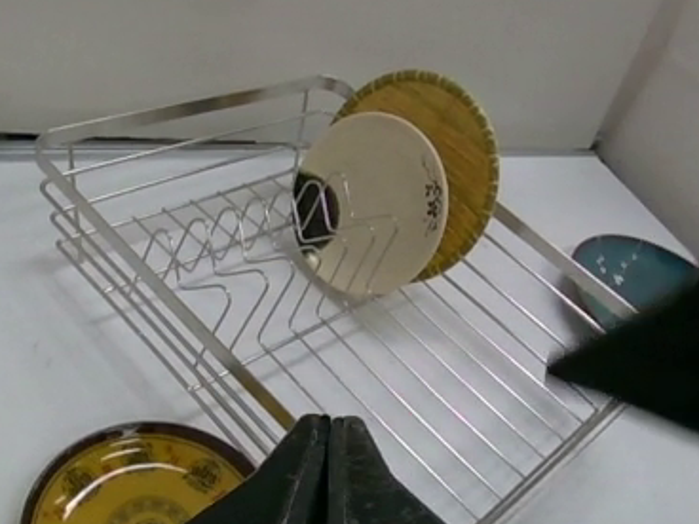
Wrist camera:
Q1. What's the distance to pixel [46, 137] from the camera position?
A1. around 62.3cm

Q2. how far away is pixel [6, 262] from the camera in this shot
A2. around 56.9cm

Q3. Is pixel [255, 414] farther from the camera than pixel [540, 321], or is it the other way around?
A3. pixel [540, 321]

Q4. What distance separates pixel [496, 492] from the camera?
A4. around 54.3cm

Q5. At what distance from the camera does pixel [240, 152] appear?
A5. around 78.0cm

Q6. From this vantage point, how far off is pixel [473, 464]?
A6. around 55.8cm

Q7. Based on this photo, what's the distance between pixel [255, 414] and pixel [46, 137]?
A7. around 29.3cm

